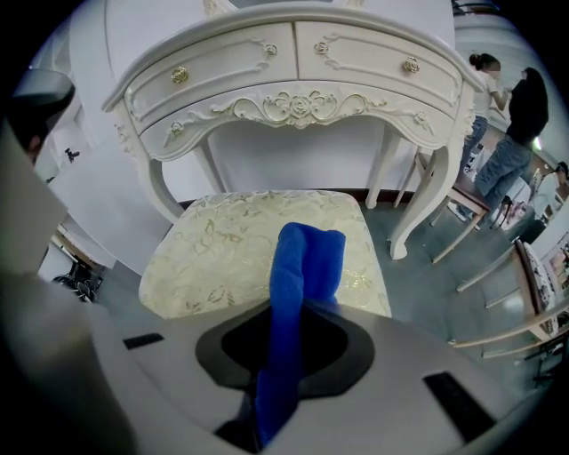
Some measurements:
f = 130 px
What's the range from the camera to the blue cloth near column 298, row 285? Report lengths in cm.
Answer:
9.3 centimetres
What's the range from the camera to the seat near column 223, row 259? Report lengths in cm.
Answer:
14.6 centimetres
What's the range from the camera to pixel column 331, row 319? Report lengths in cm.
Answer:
6.6 centimetres
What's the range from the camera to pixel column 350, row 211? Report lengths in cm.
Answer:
18.4 centimetres
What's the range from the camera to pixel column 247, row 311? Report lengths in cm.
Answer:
7.7 centimetres
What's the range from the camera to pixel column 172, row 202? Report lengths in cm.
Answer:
37.0 centimetres
